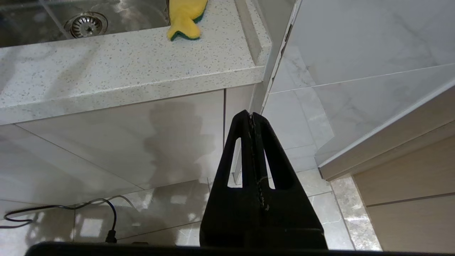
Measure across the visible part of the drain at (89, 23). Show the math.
Physical size ≈ 11.1 cm
Edge pixels: (64, 28), (107, 20)
Size in the image = sqrt((107 - 64)^2 + (28 - 20)^2) = 44 px
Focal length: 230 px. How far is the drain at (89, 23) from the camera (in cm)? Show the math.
Distance from the camera = focal length * physical size / size in the image = 230 * 11.1 / 44 = 58.0 cm
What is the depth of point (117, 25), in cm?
60.3
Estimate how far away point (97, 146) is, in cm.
48.8
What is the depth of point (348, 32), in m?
0.254
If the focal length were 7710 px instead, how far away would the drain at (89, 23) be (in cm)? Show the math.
Distance from the camera = focal length * physical size / size in the image = 7710 * 11.1 / 44 = 1945.0 cm
